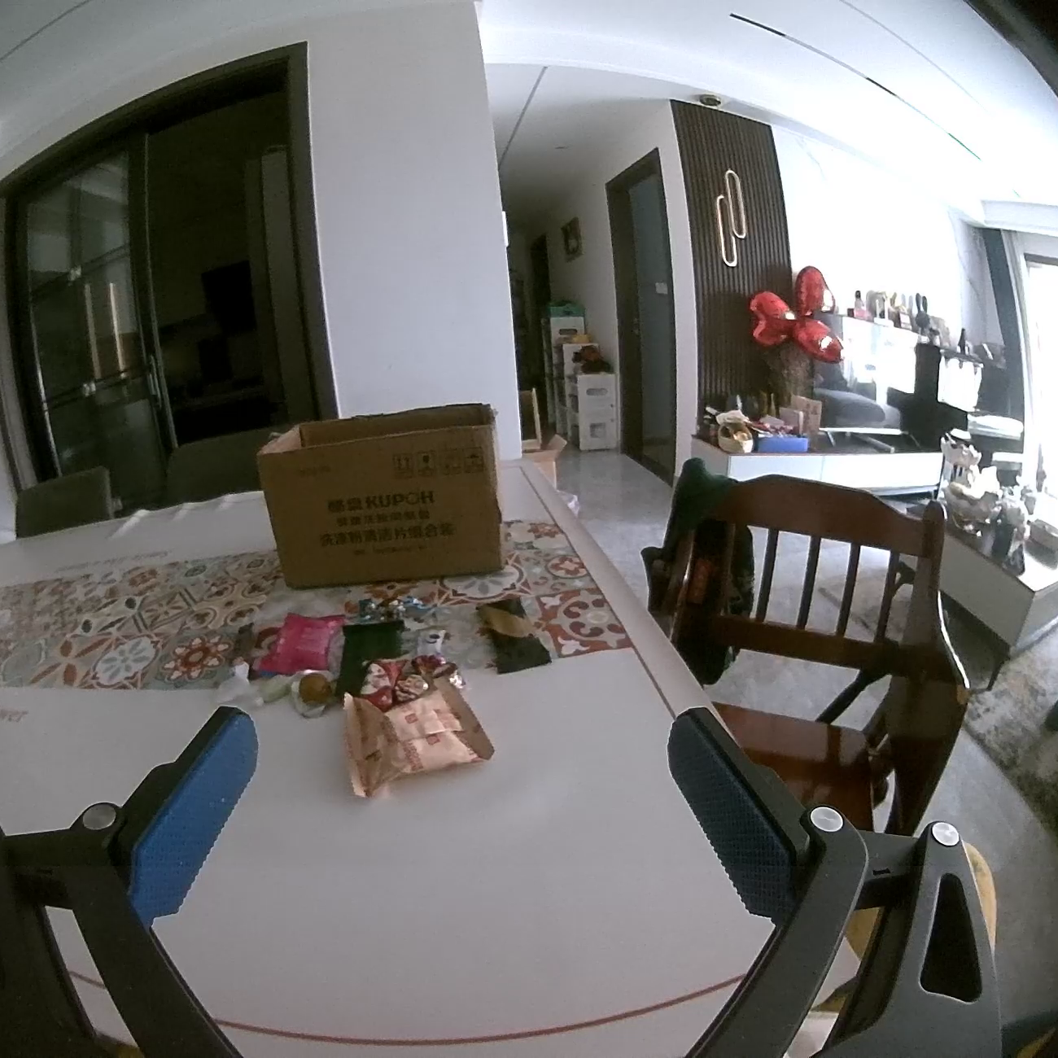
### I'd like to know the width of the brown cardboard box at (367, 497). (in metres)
approx. 0.227 metres

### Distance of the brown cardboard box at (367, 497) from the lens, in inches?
approx. 18.4 inches

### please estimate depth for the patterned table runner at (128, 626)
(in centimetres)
approx. 47.2 centimetres

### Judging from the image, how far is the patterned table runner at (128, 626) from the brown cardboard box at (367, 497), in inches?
approx. 12.5 inches

